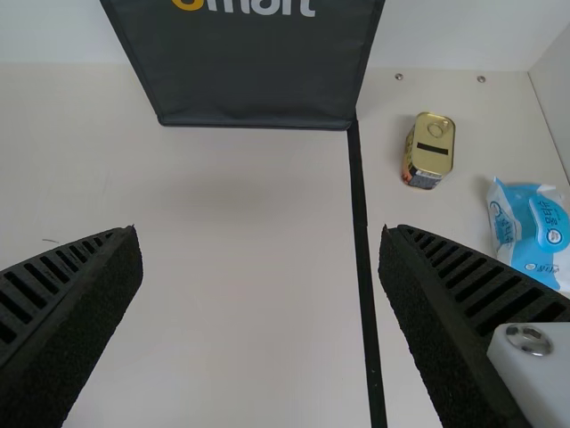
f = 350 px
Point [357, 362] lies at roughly 40.2 cm from the camera.
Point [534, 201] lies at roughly 42.5 cm from the camera.
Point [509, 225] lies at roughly 44.5 cm from the camera.
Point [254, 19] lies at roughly 37.7 cm from the camera.
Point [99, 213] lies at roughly 47.3 cm from the camera.
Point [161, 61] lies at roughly 43.0 cm from the camera.
